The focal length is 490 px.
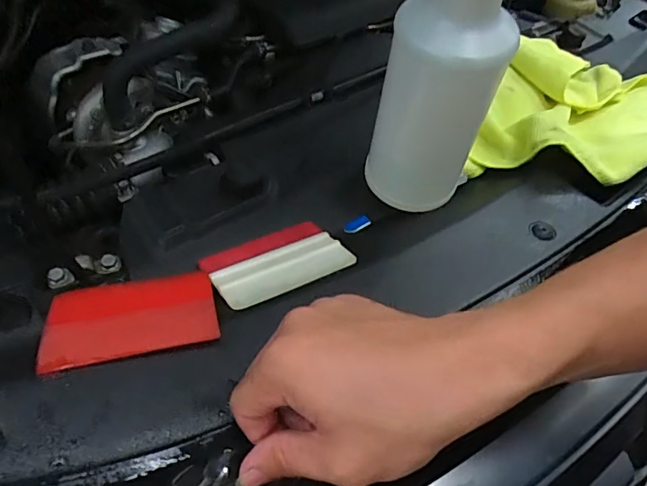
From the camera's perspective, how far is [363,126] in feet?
1.666

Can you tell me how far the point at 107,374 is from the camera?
277mm

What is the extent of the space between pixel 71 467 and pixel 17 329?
0.344 ft

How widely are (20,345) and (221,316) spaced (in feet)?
0.395

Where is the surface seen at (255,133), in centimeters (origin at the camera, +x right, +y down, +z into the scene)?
(-6.5, -10.4, 46.3)

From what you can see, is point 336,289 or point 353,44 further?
point 353,44

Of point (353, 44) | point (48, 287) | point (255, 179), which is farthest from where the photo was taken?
point (353, 44)

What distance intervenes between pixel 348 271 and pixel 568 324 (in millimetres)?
161

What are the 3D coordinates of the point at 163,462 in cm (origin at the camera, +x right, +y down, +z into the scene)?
(-8.5, 11.6, 25.8)

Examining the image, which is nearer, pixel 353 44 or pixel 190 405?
pixel 190 405

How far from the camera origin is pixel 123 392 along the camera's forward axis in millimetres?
273

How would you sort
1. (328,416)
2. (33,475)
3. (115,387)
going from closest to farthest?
(328,416)
(33,475)
(115,387)

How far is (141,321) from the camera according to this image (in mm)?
306

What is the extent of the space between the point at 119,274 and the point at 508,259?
11.73 inches

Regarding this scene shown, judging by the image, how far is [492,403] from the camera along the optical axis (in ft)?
0.705

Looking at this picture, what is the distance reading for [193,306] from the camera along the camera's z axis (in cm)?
31.9

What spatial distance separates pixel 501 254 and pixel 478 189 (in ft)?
0.312

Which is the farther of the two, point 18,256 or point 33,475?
point 18,256

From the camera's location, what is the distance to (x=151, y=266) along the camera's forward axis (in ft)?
1.208

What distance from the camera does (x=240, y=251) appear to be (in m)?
0.378

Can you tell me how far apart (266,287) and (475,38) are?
21.1 cm

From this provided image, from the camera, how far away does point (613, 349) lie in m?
0.240

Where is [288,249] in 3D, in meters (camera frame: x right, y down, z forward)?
(-0.027, 0.005, 0.373)
